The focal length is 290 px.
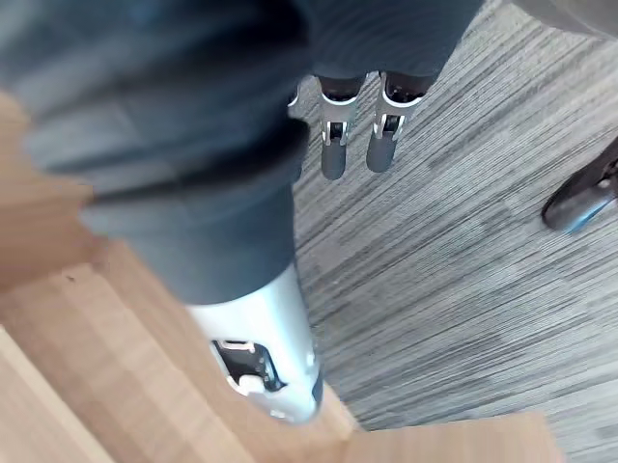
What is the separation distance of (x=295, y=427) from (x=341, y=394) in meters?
0.148

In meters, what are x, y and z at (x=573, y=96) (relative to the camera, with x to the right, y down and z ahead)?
(0.421, -0.225, 0.443)

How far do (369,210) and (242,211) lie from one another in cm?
57.7

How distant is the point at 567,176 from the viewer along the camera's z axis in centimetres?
47.9

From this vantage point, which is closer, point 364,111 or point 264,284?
point 264,284

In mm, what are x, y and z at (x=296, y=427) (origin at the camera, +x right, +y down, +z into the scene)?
(-7, 496, 783)

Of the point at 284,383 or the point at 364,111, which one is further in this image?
the point at 364,111

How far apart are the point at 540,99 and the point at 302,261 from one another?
0.525 metres

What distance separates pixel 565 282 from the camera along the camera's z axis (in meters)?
0.530

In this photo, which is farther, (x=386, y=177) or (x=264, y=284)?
(x=386, y=177)

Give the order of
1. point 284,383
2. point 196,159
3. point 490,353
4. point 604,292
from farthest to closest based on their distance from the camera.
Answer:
point 490,353 > point 604,292 > point 284,383 > point 196,159

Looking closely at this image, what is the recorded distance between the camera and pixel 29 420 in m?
0.414

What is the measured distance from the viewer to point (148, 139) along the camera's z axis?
44 millimetres

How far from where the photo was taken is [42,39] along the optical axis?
3.3 centimetres

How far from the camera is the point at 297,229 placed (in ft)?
2.236

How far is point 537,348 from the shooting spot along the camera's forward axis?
583mm

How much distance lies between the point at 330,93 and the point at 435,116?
47.0 cm

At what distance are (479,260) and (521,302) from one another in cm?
11.5

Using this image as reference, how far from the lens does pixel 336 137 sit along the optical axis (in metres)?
0.171

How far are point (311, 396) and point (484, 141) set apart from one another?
1.798ft

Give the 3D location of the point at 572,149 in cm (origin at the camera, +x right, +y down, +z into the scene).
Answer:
(43.9, -14.9, 46.6)

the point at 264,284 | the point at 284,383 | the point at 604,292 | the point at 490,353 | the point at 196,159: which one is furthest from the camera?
the point at 490,353

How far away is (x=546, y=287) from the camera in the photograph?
0.544m
